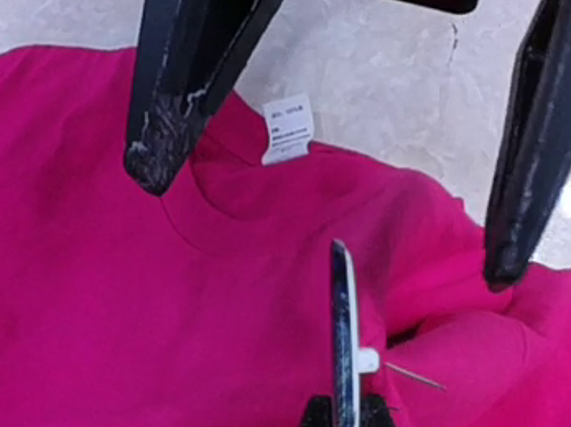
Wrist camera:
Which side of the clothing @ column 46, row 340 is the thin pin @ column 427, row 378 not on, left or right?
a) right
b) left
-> b) left
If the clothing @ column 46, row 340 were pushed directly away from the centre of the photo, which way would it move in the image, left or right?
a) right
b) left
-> b) left
